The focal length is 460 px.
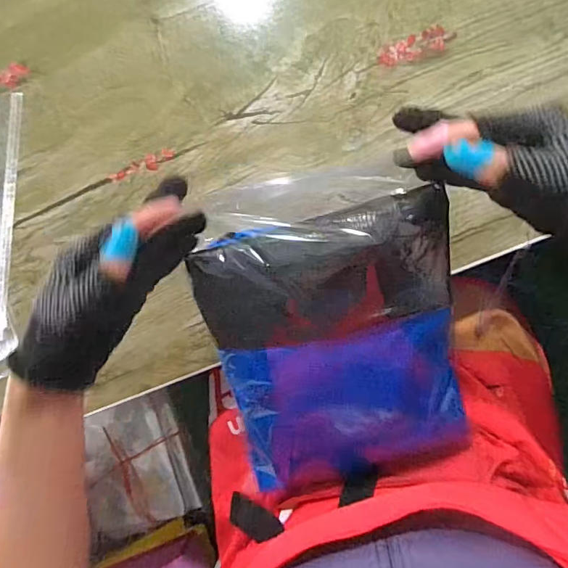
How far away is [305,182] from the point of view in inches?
17.84

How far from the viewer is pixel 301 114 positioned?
18.11 inches

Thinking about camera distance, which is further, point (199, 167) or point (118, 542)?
point (118, 542)

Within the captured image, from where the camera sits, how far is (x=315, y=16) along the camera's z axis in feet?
1.509

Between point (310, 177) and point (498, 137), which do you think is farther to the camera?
point (310, 177)

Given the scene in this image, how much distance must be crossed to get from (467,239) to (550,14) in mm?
221

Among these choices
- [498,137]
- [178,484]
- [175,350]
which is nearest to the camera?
[498,137]

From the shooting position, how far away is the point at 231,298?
362 mm

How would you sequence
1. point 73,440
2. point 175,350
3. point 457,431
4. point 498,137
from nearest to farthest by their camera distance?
point 498,137 → point 73,440 → point 457,431 → point 175,350

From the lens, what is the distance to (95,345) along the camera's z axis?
334 millimetres

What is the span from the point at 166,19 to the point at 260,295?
325 millimetres

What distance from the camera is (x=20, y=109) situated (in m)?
0.495

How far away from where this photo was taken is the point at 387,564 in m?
0.252

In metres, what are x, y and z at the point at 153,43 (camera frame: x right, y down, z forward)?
(-0.136, -0.250, 0.484)

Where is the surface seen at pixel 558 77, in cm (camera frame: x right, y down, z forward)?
(25.4, -19.1, 42.8)

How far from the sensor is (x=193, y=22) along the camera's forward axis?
47.9 centimetres

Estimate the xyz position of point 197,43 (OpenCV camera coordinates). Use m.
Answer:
(-0.089, -0.247, 0.478)

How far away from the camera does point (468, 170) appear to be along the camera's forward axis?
0.926ft

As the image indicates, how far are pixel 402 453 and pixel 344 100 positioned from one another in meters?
0.345

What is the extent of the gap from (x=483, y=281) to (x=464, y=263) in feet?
0.088

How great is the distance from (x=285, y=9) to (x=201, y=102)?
0.124 meters

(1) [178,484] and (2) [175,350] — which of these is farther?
(1) [178,484]

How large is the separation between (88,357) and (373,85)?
355 millimetres
